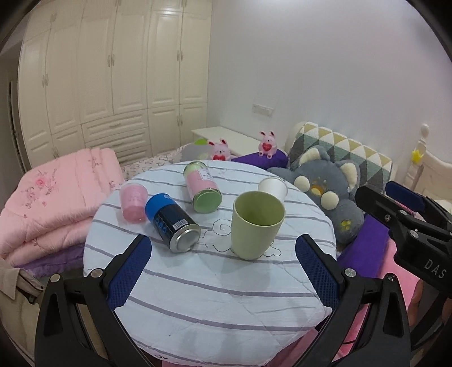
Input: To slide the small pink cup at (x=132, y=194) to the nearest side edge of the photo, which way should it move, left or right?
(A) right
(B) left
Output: B
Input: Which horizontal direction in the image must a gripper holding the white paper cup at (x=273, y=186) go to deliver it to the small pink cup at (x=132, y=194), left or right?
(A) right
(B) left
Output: B
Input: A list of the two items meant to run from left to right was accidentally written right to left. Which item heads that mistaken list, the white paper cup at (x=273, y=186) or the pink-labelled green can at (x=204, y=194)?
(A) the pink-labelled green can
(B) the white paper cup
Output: B
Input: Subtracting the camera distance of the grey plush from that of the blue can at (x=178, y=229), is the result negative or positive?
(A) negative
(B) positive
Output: A
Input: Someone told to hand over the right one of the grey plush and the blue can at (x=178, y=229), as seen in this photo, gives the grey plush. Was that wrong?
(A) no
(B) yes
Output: A
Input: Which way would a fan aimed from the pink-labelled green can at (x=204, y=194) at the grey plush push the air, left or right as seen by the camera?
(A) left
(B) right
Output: B
